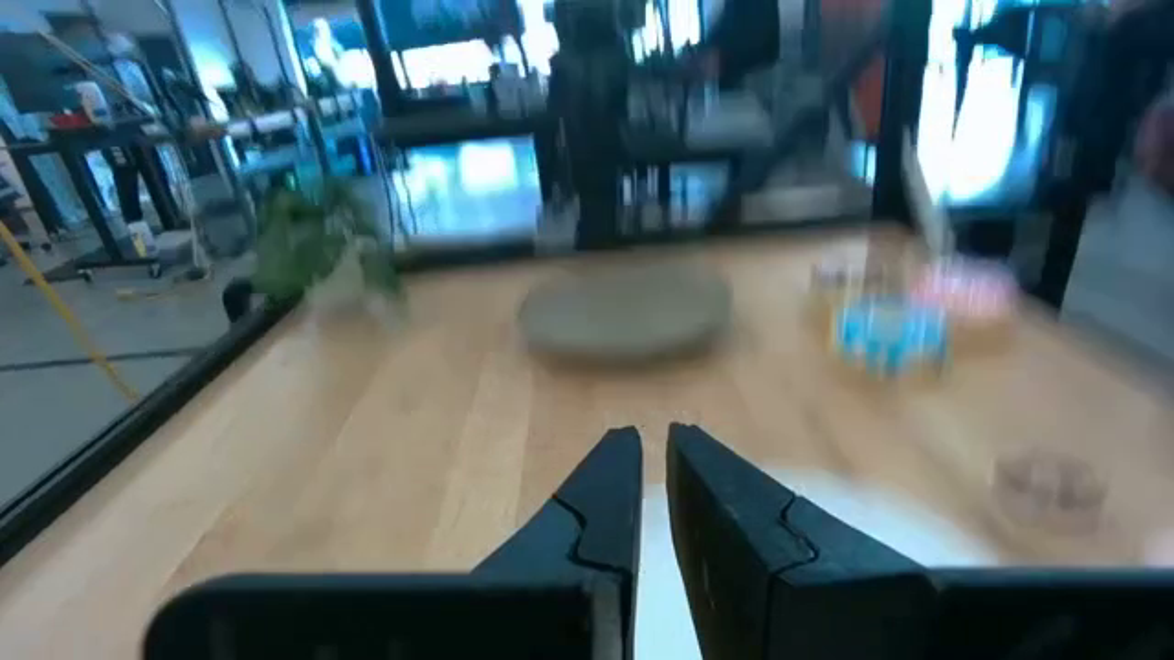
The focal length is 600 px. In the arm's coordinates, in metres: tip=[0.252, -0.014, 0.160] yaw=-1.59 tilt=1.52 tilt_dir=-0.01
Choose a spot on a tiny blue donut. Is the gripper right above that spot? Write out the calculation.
Tiny blue donut: at (890, 338)
Where the gripper would land: below the picture
Offset right in the picture ≈ 0.189 m
Offset up in the picture ≈ 0.291 m
Picture right, in the arm's axes = (cos(yaw), sin(yaw)) = (cos(-1.59), sin(-1.59)) = (-0.019, -1.000)
Picture up, in the arm's axes = (-sin(yaw), cos(yaw)) = (1.000, -0.019)
Move = offset right × picture right + offset up × picture up = 0.189 × (-0.019, -1.000) + 0.291 × (1.000, -0.019) = (0.287, -0.195) m
Target = tip + move = (0.252, -0.014) + (0.287, -0.195) = (0.539, -0.209) m
Distance to move = √(0.287² + (-0.195)²) = 0.347 m
Lined up (within 0.02 m)? 0.347 ≥ 0.02, so no
